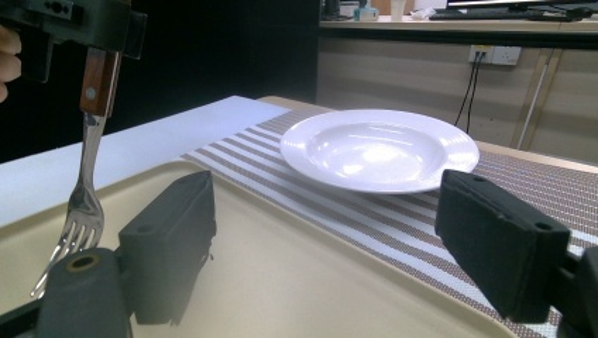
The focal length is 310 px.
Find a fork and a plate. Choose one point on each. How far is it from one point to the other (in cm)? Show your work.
Fork: at (79, 217), depth ≈ 17.7 cm
Plate: at (368, 151), depth ≈ 38.3 cm
Offset in the image plane ≈ 22.1 cm
Depth offset = 38.3 - 17.7 = 20.6 cm
Total distance = sqrt(offset in the image plane^2 + depth offset^2) = sqrt(22.1^2 + 20.6^2) = 30.2 cm
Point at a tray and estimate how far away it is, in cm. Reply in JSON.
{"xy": [291, 285], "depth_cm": 21.5}
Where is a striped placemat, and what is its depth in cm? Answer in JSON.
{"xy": [382, 221], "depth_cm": 27.4}
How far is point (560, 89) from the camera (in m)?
1.147
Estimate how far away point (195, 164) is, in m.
0.364
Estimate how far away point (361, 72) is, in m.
1.577
